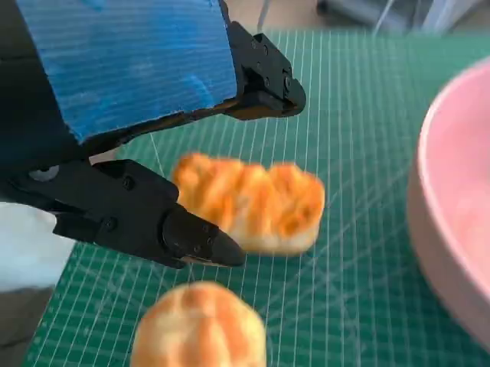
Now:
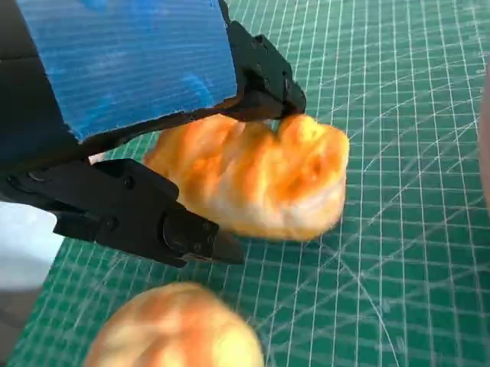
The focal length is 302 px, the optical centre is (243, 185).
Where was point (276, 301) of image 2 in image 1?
[269, 297]
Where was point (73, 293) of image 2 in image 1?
[88, 294]
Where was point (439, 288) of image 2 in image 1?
[379, 284]
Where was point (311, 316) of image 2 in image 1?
[295, 306]
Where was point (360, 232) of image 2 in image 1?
[327, 246]
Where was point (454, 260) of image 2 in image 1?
[388, 264]
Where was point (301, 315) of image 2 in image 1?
[288, 305]
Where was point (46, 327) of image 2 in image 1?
[64, 325]
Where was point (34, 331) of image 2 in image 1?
[52, 326]
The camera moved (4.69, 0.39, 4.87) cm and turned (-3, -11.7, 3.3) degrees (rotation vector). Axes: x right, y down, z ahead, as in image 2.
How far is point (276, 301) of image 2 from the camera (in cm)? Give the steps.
Match in image 1: (269, 297)
Lens distortion: small
Corrected for the turn = (269, 297) rotated by (3, 11.7, -3.3) degrees = (338, 280)
Disparity in x = 338 − 276 = 62 px
Pixels from centre = 338 − 243 = 95 px
Depth = (focal length × move right − pixels from centre × move ahead) / disparity = (302 × 4.69 − 95 × 4.87) / 62 = (1416.38 − 462.65) / 62 = 953.73 / 62 = 15.4 cm
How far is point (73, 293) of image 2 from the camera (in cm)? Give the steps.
Match in image 1: (88, 294)
Lens distortion: small
Corrected for the turn = (88, 294) rotated by (3, 11.7, -3.3) degrees = (167, 275)
Disparity in x = 167 − 73 = 94 px
Pixels from centre = 167 − 243 = -76 px
Depth = (focal length × move right − pixels from centre × move ahead) / disparity = (302 × 4.69 − (-76) × 4.87) / 94 = (1416.38 − (-370.12)) / 94 = 1786.5 / 94 = 19.0 cm
